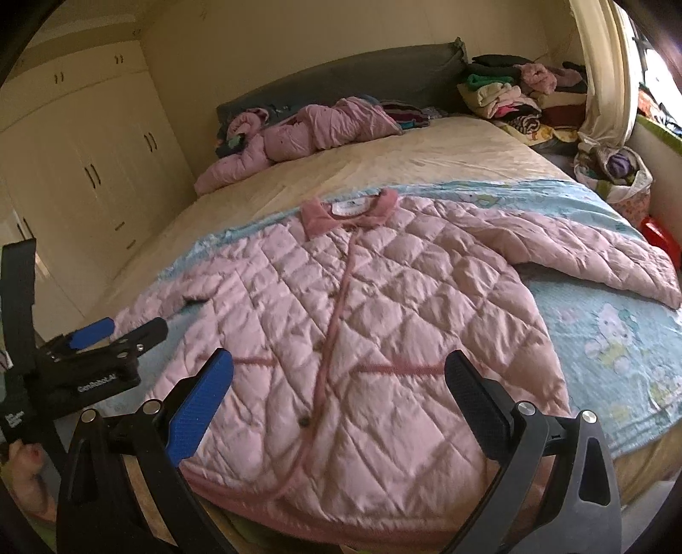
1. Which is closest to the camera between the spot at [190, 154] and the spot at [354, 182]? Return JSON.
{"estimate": "spot at [354, 182]"}
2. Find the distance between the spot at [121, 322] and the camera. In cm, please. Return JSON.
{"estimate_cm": 53.2}
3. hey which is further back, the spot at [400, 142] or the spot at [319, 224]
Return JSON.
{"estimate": "spot at [400, 142]"}
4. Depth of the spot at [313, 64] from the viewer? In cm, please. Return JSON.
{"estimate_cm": 162.6}
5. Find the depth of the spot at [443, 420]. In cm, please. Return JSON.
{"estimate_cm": 20.6}
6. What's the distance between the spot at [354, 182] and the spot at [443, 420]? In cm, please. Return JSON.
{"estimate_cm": 75.0}
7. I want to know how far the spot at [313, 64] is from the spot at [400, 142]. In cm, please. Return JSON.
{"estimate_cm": 133.8}
